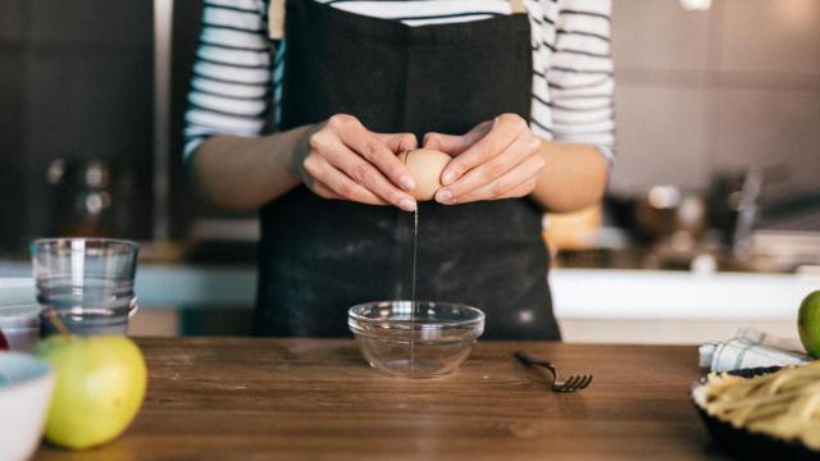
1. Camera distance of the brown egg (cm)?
Around 122.9 centimeters.
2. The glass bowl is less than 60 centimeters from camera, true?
Nope.
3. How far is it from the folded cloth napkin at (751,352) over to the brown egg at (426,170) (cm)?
About 32.4 centimeters, straight-line.
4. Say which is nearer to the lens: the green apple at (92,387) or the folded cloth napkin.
The green apple is closer.
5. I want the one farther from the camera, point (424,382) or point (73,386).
Point (424,382) is more distant.
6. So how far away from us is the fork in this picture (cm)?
That's 117.1 centimeters.
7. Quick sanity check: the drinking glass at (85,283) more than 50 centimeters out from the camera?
Yep.
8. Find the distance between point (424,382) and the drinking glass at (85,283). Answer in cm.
About 29.3 centimeters.
